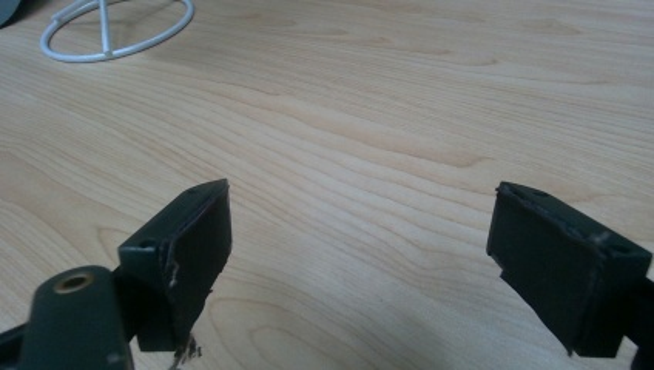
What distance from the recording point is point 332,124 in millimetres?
201

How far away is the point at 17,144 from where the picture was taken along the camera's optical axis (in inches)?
8.38

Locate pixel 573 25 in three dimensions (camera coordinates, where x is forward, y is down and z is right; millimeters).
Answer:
(254, -122, 188)

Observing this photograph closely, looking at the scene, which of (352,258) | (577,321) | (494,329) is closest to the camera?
(577,321)

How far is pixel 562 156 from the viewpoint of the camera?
0.171 meters

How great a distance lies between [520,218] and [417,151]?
0.338 ft

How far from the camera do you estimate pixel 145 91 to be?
240mm

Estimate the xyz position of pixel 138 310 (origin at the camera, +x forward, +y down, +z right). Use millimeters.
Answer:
(66, 25, -37)

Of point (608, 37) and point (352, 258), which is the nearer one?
point (352, 258)

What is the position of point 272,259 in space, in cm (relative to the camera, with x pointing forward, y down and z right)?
(14.6, 3.3, -2.4)

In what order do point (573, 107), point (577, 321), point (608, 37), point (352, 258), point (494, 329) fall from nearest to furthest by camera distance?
point (577, 321), point (494, 329), point (352, 258), point (573, 107), point (608, 37)

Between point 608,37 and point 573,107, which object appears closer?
point 573,107

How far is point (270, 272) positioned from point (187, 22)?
0.269 meters

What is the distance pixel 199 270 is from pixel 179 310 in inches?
0.42

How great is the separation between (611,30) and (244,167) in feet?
0.926

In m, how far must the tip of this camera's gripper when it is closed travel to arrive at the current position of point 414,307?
0.050

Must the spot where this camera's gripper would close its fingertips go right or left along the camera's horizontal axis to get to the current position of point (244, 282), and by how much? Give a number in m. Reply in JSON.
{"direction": "left", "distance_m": 0.043}

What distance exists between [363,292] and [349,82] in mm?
147

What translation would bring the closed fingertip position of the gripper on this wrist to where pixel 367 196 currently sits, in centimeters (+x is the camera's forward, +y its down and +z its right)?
(5.2, -0.1, 1.1)

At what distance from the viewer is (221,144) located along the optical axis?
7.76 inches

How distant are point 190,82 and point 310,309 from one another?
191 millimetres

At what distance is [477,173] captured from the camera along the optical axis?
168mm

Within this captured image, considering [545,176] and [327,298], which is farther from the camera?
[545,176]

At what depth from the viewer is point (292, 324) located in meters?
0.128

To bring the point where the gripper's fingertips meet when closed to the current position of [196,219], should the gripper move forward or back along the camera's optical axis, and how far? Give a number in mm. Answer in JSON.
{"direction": "back", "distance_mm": 37}

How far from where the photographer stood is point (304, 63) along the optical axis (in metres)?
0.247

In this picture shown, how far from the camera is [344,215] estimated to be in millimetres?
158
